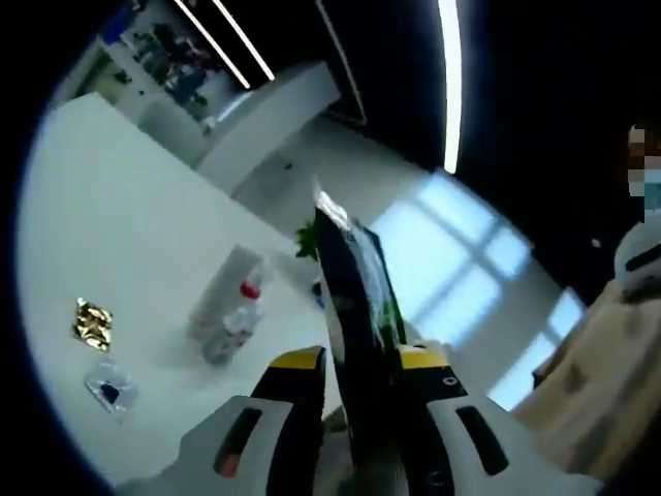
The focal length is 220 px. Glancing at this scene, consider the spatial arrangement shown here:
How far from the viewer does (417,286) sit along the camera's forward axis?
2.27 metres

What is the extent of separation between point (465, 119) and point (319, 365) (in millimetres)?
2650

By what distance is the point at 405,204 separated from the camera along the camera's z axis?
2.56 m

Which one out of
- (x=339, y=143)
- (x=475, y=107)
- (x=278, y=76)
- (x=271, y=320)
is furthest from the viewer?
(x=339, y=143)

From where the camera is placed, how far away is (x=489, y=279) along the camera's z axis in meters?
2.10

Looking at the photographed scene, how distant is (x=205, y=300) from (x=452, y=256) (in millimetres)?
2413

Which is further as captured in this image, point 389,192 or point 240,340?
point 389,192

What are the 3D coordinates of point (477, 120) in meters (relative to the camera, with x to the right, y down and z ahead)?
(1.352, -1.425, 1.725)

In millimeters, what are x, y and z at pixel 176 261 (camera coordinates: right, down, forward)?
(-382, 17, 366)

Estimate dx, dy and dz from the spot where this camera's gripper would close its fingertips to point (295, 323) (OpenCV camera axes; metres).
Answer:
(-0.172, 0.172, 0.535)

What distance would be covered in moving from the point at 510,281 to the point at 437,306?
37.81 inches

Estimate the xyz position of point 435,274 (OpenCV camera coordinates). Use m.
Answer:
(0.919, 0.219, 2.260)

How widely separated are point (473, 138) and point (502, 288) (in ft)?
5.71

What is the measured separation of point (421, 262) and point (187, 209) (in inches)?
87.27

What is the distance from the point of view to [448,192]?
8.169 feet

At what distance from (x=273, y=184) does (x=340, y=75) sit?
1933mm

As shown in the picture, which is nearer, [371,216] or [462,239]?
[462,239]

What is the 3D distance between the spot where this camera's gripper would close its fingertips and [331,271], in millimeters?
47

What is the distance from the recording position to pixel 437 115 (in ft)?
7.15

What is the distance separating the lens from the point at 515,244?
211.9cm

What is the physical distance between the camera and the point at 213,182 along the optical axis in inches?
89.89

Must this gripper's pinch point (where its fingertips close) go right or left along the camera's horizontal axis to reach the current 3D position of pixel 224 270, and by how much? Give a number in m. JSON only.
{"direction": "left", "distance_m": 0.169}

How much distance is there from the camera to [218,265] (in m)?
0.53

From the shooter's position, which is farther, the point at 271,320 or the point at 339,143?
the point at 339,143

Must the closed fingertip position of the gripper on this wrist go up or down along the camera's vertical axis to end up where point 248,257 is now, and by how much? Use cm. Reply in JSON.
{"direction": "up", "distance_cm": 4.5}

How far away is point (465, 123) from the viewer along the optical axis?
188.2 centimetres

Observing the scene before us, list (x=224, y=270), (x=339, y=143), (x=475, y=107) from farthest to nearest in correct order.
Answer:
1. (x=339, y=143)
2. (x=475, y=107)
3. (x=224, y=270)
